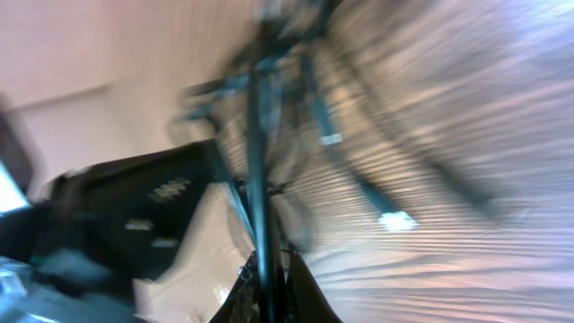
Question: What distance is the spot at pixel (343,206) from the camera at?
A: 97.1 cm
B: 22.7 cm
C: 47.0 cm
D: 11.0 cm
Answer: B

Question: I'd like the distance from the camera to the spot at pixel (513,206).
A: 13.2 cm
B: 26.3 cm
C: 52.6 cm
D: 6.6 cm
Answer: A

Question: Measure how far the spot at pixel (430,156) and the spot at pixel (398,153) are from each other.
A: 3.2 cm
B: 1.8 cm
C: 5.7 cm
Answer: B

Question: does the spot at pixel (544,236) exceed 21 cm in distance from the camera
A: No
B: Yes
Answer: A

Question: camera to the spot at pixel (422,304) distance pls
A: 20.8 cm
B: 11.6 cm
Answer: A

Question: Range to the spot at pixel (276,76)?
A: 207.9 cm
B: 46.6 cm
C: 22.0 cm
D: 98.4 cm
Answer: C

